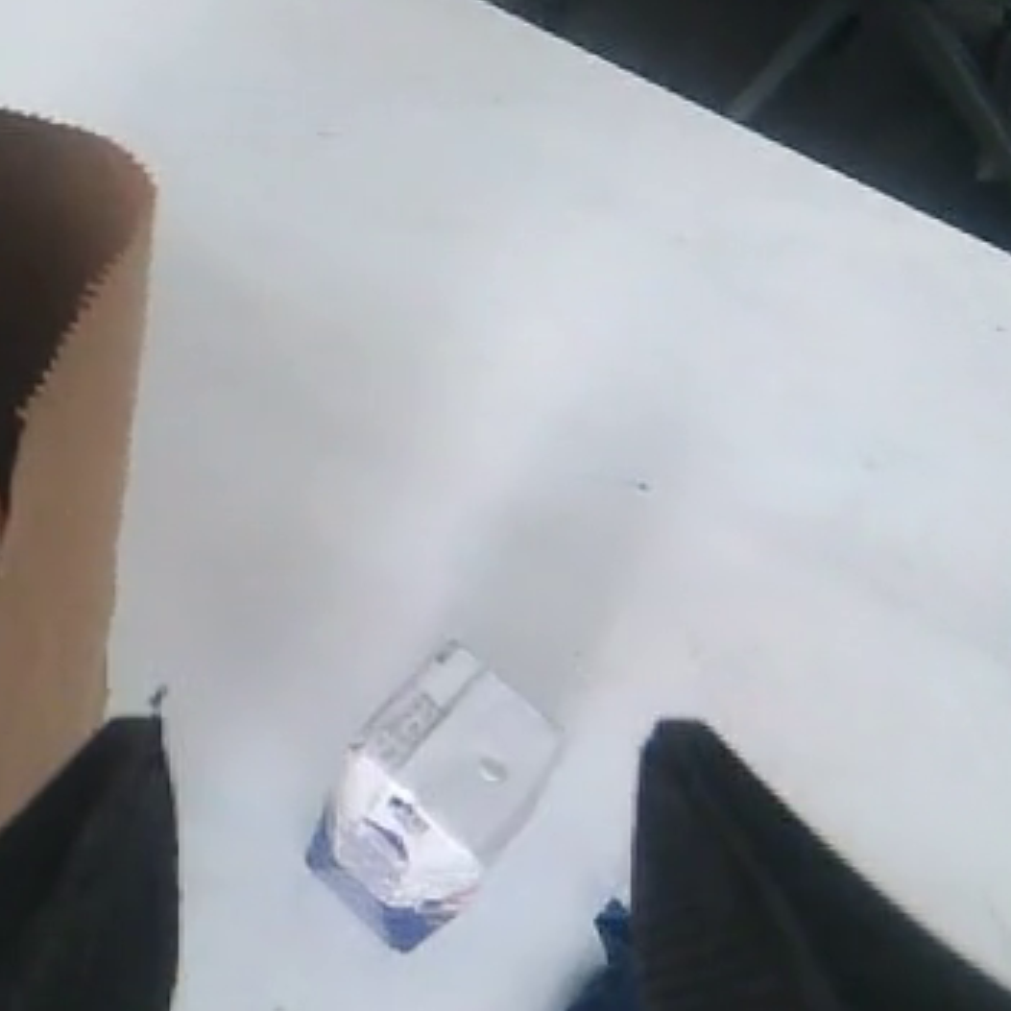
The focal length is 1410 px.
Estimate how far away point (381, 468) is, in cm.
52.7
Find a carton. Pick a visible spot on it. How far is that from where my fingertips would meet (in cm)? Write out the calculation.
Where the fingertips would meet: at (414, 817), depth: about 12.0 cm
Carton: at (442, 802), depth: about 35.9 cm
Forward = object depth - fingertip depth = 35.9 - 12.0 = 23.9 cm
Right of the fingertips: about 1.0 cm
Down from the fingertips: about 6.0 cm
Distance = sqrt(forward^2 + right^2 + down^2) = sqrt(23.9^2 + 1.0^2 + 6.0^2) = 24.7 cm
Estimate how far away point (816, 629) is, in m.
0.52
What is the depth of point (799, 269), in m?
0.62
